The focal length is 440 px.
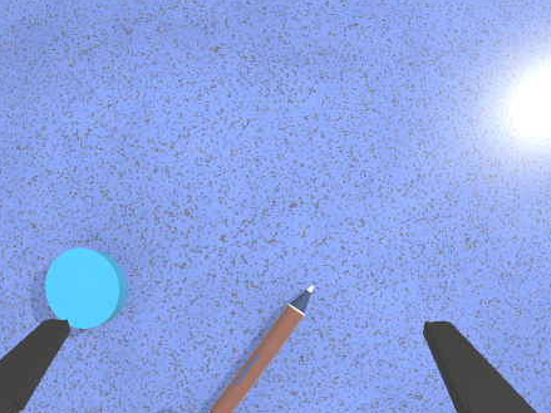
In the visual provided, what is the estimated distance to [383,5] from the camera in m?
0.209

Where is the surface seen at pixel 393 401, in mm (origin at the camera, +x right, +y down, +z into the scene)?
(52, 87, 180)

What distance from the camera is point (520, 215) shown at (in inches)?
7.74

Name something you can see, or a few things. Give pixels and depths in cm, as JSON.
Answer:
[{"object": "cap", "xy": [85, 288], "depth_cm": 16.7}, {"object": "pen", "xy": [241, 382], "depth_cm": 17.0}]

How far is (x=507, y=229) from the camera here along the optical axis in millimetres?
195

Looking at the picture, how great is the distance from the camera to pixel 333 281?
0.186 m

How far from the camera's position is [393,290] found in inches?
7.38

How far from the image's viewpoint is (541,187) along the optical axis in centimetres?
20.0

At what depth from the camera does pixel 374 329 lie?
0.184 meters

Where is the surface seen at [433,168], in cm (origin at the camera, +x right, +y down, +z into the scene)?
(7.4, -1.7, 19.7)

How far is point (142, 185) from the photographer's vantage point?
18.7cm
